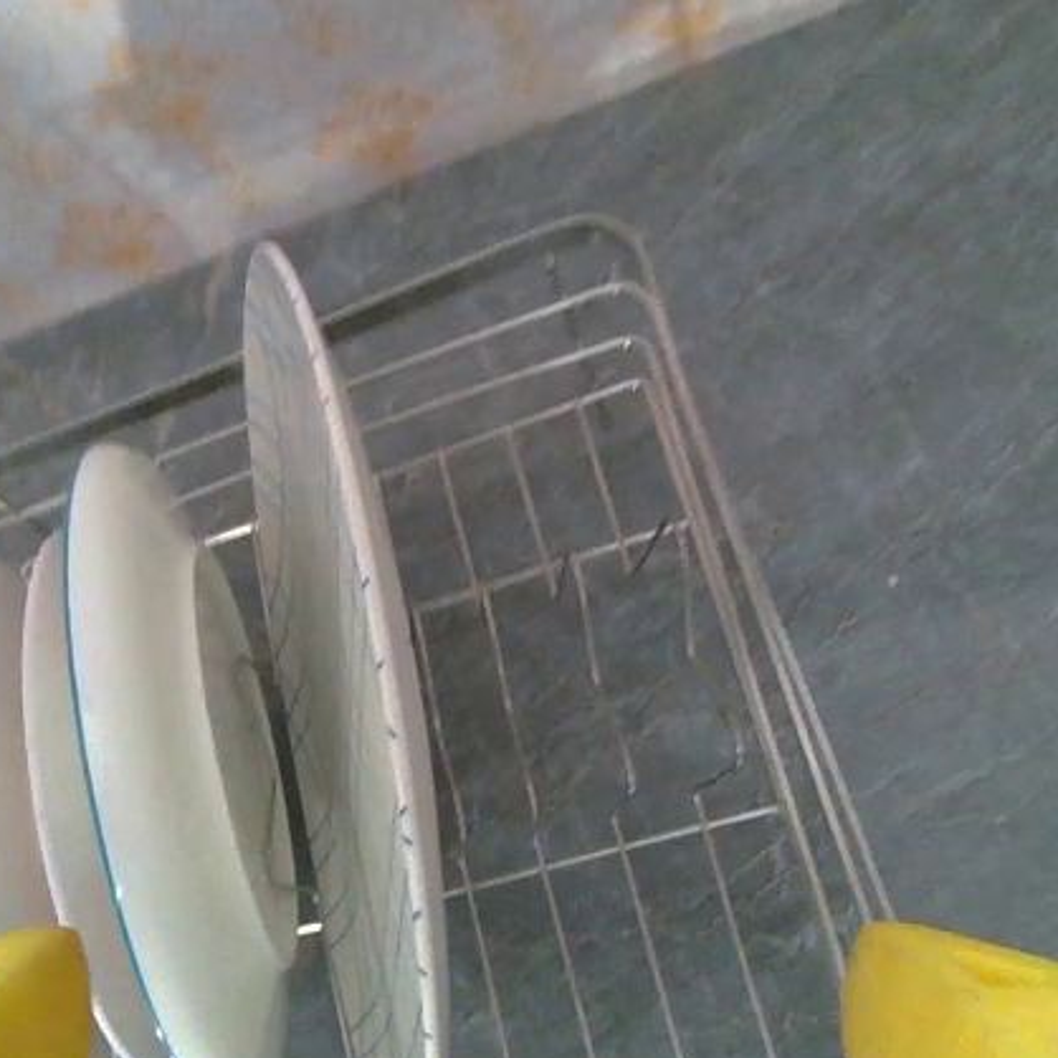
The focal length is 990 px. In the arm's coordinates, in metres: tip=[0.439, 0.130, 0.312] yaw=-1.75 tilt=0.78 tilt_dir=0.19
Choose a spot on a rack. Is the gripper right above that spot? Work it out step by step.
Rack: pixel (664, 884)
Where the gripper would land: (735, 895)
Offset right in the picture ~ -0.025 m
Offset up in the picture ~ 0.004 m
Picture right, in the arm's axes = (cos(yaw), sin(yaw)) = (cos(-1.75), sin(-1.75)) = (-0.178, -0.984)
Picture up, in the arm's axes = (-sin(yaw), cos(yaw)) = (0.984, -0.178)
Move = offset right * picture right + offset up * picture up = -0.025 * (-0.178, -0.984) + 0.004 * (0.984, -0.178) = (0.008, 0.024) m
Target = tip + move = (0.439, 0.130) + (0.008, 0.024) = (0.447, 0.154) m
Distance to move = sqrt(0.008**2 + 0.024**2) = 0.025 m
Lined up (within 0.02 m)? 0.025 >= 0.02, so no
